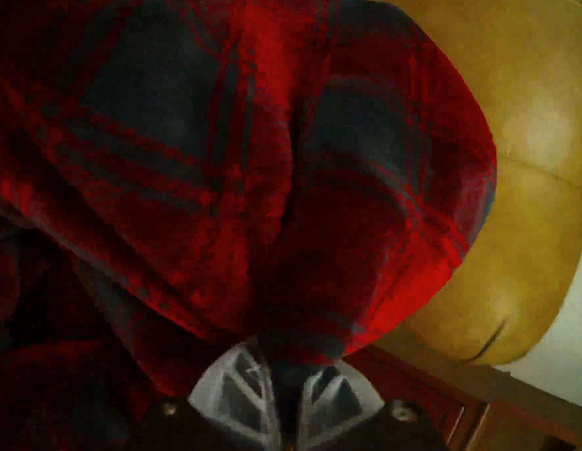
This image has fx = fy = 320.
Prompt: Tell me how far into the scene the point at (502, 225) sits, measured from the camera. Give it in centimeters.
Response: 39.7 centimeters

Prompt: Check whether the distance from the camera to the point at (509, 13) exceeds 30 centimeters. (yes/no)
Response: yes

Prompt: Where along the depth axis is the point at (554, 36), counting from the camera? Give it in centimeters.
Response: 37.7 centimeters

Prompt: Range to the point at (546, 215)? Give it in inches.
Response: 15.3 inches

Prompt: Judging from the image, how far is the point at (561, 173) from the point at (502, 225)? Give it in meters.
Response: 0.107 meters

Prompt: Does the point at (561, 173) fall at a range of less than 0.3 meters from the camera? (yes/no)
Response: no

